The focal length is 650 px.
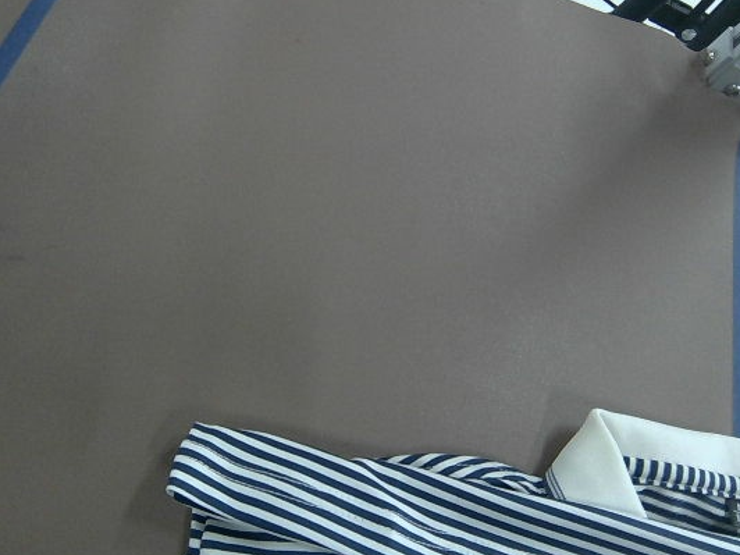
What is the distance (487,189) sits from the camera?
34.5 cm

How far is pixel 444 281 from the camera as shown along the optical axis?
31.6cm

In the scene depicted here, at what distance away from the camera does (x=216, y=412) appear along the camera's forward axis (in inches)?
10.37

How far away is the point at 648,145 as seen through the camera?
390 millimetres

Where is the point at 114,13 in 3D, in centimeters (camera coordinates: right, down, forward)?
(-12.8, -13.3, 32.4)

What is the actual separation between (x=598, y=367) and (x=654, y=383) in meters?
0.032

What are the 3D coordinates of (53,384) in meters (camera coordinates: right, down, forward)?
(-0.124, 0.042, 0.250)

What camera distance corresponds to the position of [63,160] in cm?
28.7

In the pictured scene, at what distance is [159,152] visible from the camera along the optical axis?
301mm

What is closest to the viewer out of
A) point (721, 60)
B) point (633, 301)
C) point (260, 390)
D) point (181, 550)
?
point (181, 550)

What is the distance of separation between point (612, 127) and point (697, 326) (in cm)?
12.5

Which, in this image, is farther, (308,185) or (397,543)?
(308,185)

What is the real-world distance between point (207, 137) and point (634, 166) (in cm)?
24.2

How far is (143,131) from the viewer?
30.3 centimetres

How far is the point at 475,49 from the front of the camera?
15.01 inches

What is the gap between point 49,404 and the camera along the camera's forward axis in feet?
0.812

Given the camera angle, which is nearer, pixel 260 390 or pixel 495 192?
pixel 260 390

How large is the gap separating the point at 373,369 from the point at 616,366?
0.127 metres

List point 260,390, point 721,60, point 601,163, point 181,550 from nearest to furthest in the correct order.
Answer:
point 181,550
point 260,390
point 601,163
point 721,60

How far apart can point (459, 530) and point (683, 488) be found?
4.61 inches

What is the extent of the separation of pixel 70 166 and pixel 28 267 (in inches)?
2.01

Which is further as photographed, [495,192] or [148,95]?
[495,192]

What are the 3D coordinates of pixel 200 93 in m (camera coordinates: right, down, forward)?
(-0.084, -0.091, 0.320)
